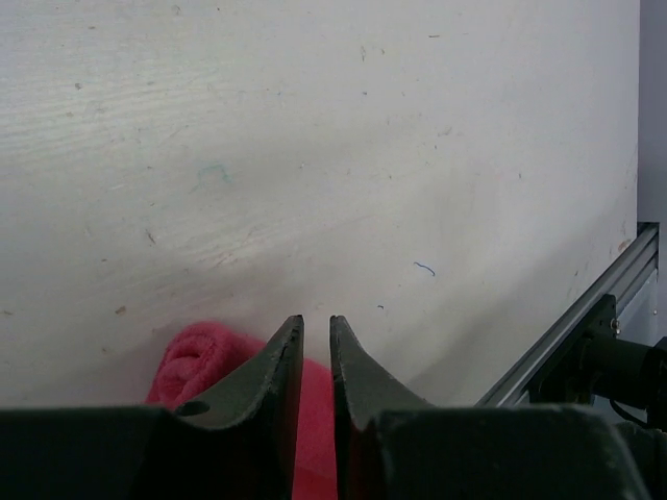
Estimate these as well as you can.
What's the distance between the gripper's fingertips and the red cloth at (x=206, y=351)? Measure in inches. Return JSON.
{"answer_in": 1.7}

